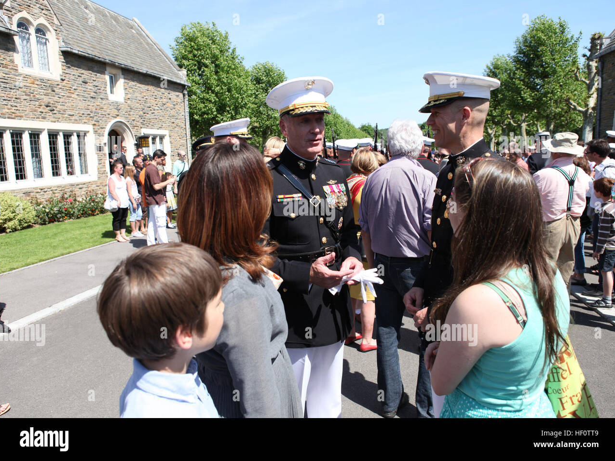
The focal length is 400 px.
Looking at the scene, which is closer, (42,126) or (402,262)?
(402,262)

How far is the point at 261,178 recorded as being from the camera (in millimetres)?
1589

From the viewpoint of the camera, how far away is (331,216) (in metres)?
2.68

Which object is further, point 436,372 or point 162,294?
point 436,372

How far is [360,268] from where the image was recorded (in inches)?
101

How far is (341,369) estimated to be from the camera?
8.64 feet

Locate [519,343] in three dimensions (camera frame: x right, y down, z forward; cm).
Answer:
(71, 38, 133)

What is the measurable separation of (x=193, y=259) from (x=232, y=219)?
1.03 feet

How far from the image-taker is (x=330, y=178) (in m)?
2.84

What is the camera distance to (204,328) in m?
1.23

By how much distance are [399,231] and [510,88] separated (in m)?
33.1

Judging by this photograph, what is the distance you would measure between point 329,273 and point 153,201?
24.9ft

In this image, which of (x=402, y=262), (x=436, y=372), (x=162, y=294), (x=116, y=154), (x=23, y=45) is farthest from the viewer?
(x=116, y=154)

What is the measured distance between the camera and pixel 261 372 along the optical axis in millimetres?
1372

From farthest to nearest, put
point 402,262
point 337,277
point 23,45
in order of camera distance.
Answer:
point 23,45
point 402,262
point 337,277

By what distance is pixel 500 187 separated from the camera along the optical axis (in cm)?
142

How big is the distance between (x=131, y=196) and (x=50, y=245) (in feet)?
7.68

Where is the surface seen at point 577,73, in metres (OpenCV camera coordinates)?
(20.45, -11.95, 29.88)

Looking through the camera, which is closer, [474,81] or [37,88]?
[474,81]

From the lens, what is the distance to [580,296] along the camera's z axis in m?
6.02

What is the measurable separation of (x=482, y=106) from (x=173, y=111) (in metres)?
24.3

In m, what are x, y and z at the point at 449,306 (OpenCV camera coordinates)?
(0.56, 0.30, 1.55)

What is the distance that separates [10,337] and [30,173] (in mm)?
12764
